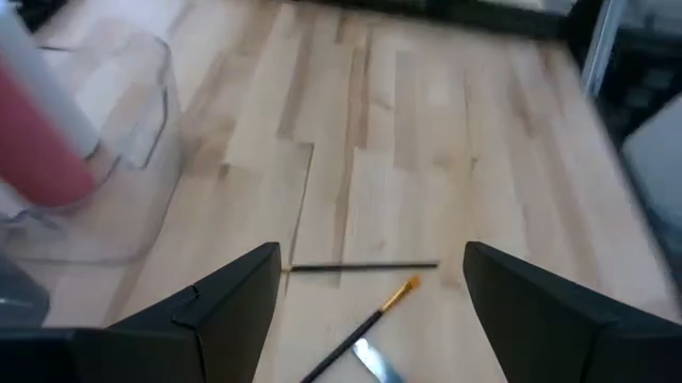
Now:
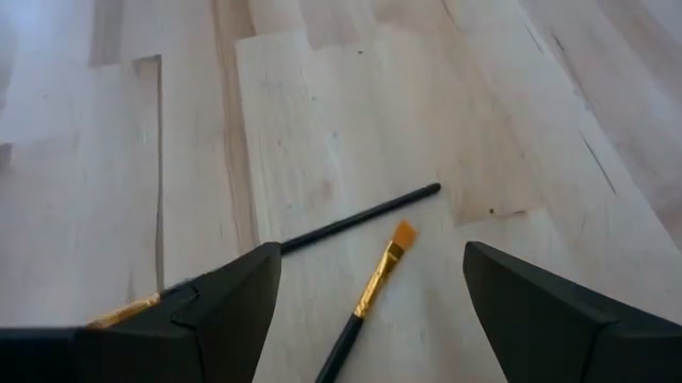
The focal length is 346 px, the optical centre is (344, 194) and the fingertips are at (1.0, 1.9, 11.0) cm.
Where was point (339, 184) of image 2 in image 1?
[388, 245]
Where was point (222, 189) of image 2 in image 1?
[330, 228]
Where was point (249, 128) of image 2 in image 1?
[351, 201]
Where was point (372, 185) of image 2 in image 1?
[405, 250]
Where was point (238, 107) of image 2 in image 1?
[347, 188]
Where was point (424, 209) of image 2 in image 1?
[426, 273]
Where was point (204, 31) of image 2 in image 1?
[339, 137]
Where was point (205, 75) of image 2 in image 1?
[334, 163]
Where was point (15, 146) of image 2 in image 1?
[232, 166]
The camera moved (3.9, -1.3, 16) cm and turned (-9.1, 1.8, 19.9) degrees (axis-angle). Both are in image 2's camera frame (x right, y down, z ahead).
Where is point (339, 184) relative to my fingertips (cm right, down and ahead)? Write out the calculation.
Match in image 1: (388, 245)
Lens distortion: small
Corrected for the turn = (388, 245) rotated by (9.1, -1.8, -19.9) degrees = (382, 175)
Shift in x = 382 - 339 = 43 px
Pixels from centre = 382 - 344 = 38 px
Depth = (focal length × move right - pixels from centre × move ahead) / shift = (346 × 3.9 - 38 × 16) / 43 = (1349.4 - 608) / 43 = 741.4 / 43 = 17.2 cm
Right of the camera = (x - centre x) × depth / focal length = (339 - 344) × 17.2 / 346 = -0.2 cm
Down from the camera = (y - centre y) × depth / focal length = (184 - 194) × 17.2 / 346 = -0.5 cm
From the fingertips = (right, down, depth) - fingertips = (-0.2, -0.5, 17.2) - (1.0, 1.9, 11.0) = (-1.2, -2.4, 6.2) cm
Would the fingertips close on that exact spot? no
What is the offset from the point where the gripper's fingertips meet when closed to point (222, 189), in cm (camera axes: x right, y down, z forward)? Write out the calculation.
Match in image 1: (330, 228)
Lens distortion: small
Corrected for the turn = (330, 228) rotated by (9.1, -1.8, -19.9) degrees = (322, 179)
Shift in x = 322 - 222 = 100 px
Pixels from centre = 322 - 344 = -22 px
Depth = (focal length × move right - pixels from centre × move ahead) / shift = (346 × 3.9 - (-22) × 16) / 100 = (1349.4 - (-352)) / 100 = 1701.4 / 100 = 17.0 cm
Right of the camera = (x - centre x) × depth / focal length = (222 - 344) × 17.0 / 346 = -6.0 cm
Down from the camera = (y - centre y) × depth / focal length = (189 - 194) × 17.0 / 346 = -0.2 cm
From the fingertips = (right, down, depth) - fingertips = (-6.0, -0.2, 17.0) - (1.0, 1.9, 11.0) = (-7.0, -2.1, 6.0) cm
Would the fingertips close on that exact spot? no
